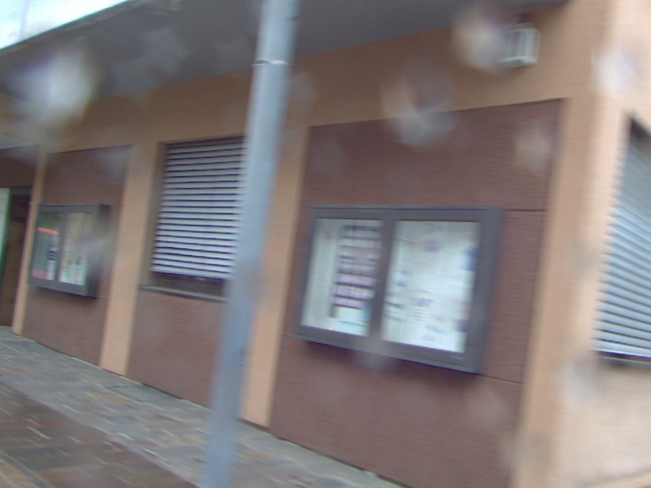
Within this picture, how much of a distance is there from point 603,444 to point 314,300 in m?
2.85

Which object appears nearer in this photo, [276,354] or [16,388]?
[276,354]

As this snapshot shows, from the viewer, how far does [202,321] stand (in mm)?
7494

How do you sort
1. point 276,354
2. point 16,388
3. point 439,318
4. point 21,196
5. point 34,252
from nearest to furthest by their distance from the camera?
1. point 439,318
2. point 276,354
3. point 16,388
4. point 34,252
5. point 21,196

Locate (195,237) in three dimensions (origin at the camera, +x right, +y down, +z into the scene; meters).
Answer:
(-1.50, -0.06, 8.04)

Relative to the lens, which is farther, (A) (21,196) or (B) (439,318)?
(A) (21,196)

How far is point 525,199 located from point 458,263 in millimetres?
754

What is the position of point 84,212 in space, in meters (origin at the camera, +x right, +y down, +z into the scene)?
(-3.24, -0.38, 9.53)

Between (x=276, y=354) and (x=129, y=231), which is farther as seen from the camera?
(x=129, y=231)

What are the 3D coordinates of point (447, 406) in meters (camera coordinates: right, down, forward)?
(0.94, 1.20, 4.93)

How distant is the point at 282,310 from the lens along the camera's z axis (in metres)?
6.53

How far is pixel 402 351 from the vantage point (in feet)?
17.0

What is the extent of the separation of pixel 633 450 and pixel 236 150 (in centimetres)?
515

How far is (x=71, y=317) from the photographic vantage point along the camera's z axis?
9.77 meters

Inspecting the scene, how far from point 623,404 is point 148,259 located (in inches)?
235

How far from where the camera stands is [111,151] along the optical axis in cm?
961

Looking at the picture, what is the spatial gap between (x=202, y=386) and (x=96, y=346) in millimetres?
2504

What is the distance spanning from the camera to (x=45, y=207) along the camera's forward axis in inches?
417

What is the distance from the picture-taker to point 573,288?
4349mm

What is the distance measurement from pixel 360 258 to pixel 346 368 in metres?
0.96

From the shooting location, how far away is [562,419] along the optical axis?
4253 millimetres

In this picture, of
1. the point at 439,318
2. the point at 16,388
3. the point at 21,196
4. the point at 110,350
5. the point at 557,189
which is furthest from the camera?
the point at 21,196

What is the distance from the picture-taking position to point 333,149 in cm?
640
